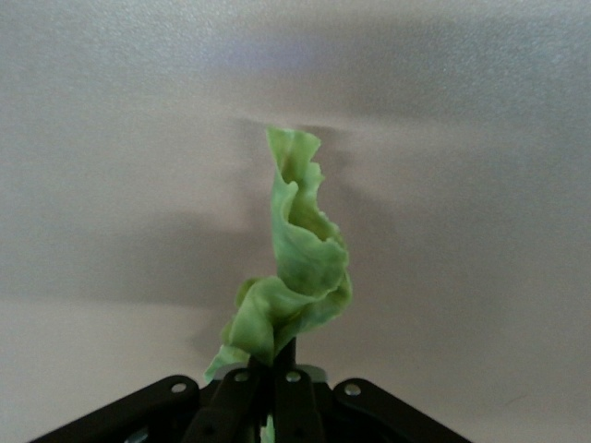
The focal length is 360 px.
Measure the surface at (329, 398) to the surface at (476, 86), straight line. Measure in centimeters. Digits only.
12.9

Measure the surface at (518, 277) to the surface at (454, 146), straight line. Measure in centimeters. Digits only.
8.2

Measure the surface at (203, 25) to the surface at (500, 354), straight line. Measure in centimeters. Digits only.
22.7

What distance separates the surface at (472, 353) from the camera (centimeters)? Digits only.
20.7

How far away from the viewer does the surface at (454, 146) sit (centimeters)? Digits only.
15.2

